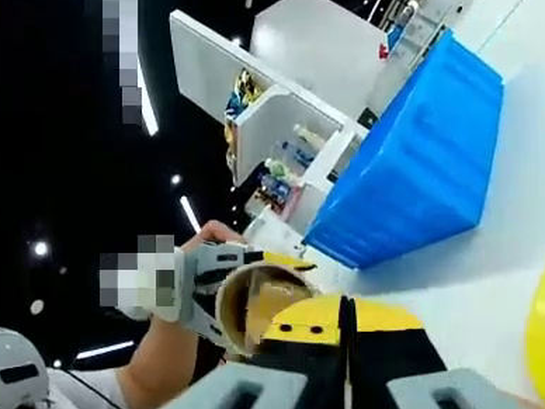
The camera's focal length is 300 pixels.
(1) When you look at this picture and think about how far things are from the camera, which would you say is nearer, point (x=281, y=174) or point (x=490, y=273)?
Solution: Point (x=490, y=273) is closer to the camera.
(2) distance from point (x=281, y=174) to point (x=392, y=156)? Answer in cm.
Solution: About 115.0cm, straight-line.
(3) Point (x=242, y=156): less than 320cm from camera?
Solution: yep
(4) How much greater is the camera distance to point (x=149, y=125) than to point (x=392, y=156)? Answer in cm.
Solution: Roughly 259.4cm.
